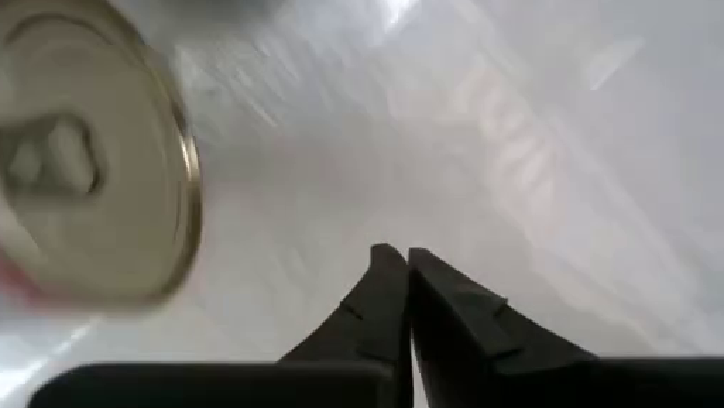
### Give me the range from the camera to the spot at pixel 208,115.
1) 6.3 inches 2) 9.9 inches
1)

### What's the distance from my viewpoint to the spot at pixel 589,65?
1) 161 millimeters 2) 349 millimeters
1)

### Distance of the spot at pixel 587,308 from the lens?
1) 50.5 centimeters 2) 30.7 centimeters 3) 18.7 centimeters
3)

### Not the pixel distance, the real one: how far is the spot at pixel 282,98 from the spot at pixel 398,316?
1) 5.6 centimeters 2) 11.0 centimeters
2)

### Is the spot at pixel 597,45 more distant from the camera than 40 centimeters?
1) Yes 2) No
2)

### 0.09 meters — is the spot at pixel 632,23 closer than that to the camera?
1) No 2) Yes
1)

